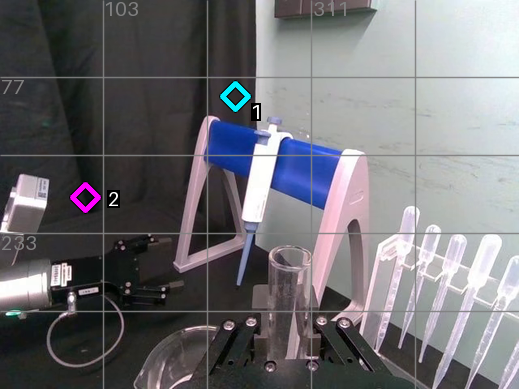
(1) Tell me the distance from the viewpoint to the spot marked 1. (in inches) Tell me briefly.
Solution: 35.2 in, roughly.
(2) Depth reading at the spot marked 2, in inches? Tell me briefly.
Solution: Looks like 30.1 in.
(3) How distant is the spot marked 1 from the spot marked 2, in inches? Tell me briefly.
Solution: Roughly 18.4 in.
